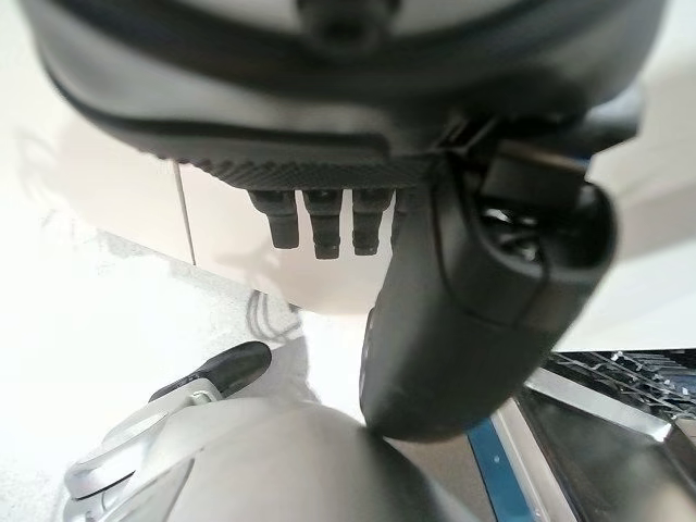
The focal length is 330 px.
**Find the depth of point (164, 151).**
Point (164, 151) sits about 6.5 cm away.

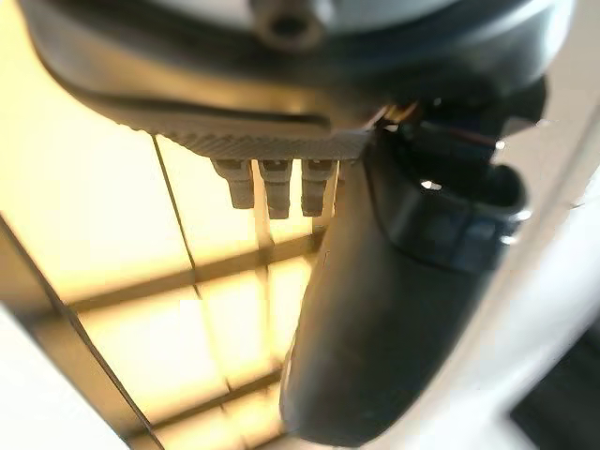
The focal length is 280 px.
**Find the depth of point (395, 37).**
Point (395, 37) sits about 4.5 cm away.

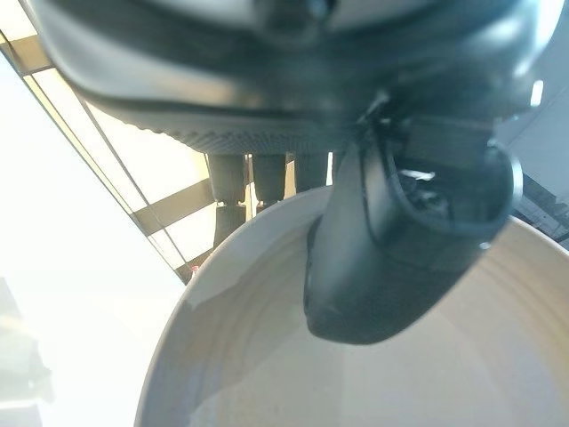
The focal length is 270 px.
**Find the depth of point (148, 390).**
Point (148, 390) sits about 7.7 cm away.

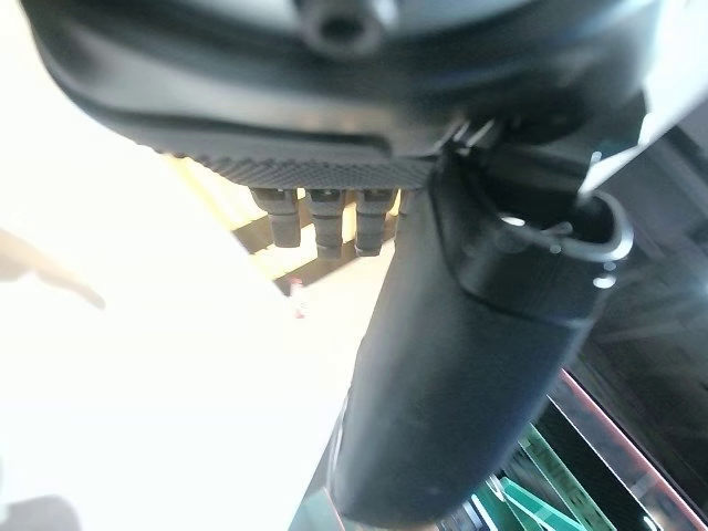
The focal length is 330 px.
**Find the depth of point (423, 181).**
Point (423, 181) sits about 6.6 cm away.

